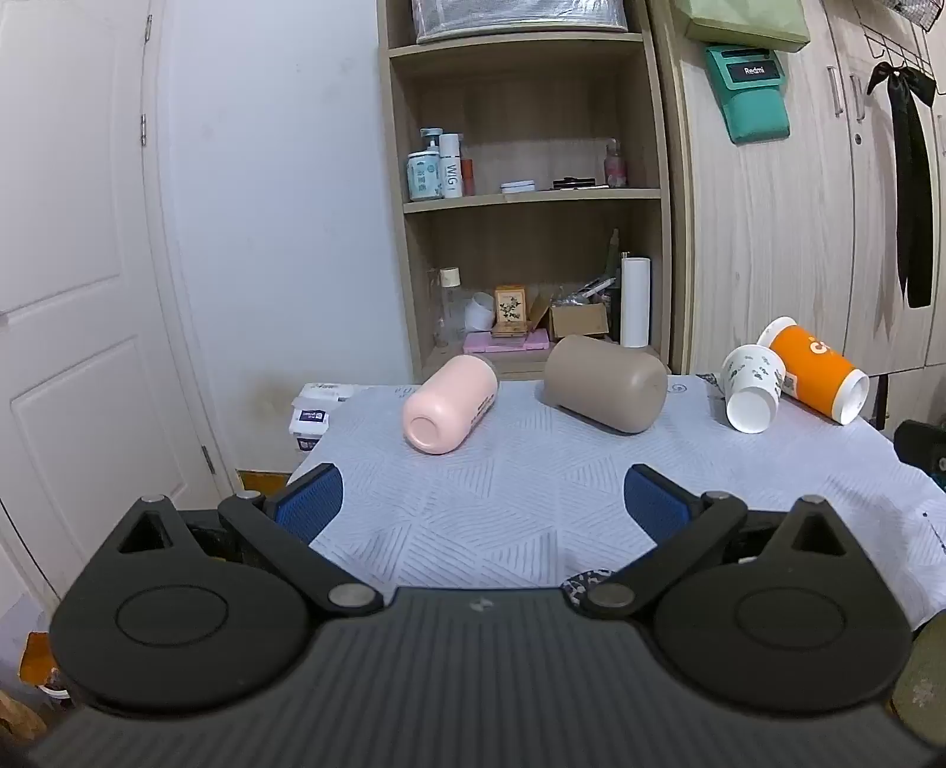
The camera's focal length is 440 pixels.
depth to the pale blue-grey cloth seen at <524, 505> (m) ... 0.315
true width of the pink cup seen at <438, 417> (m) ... 0.057
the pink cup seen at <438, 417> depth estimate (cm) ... 36.8
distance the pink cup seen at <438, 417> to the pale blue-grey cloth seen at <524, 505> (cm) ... 10.5
